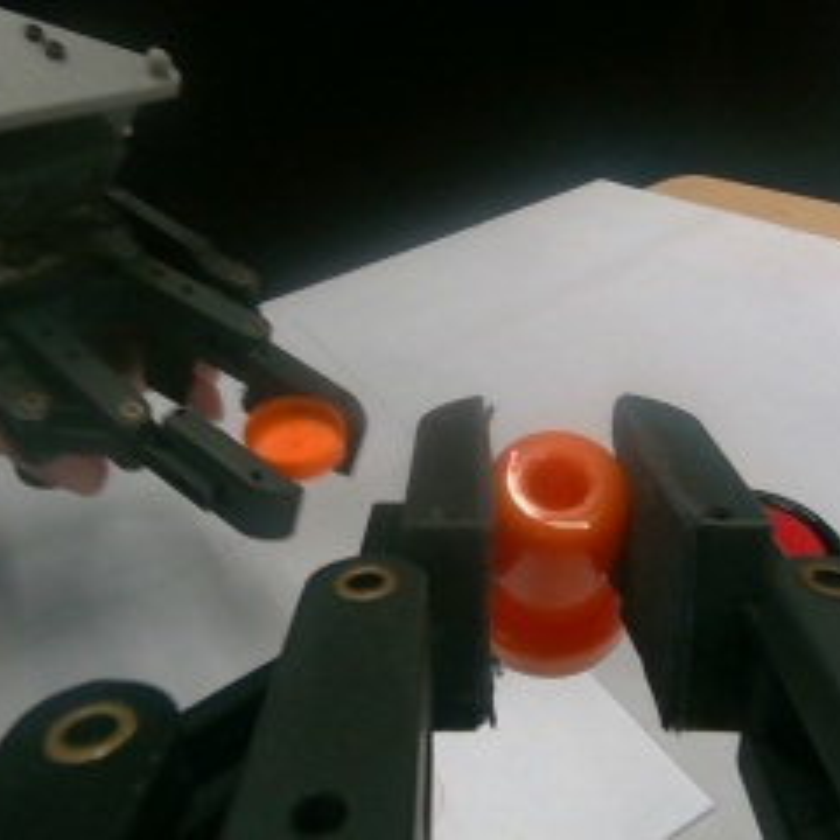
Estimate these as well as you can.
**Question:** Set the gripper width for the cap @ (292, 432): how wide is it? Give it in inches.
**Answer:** 1.1 inches.

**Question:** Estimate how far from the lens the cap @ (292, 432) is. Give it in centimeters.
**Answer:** 20.2 centimeters.

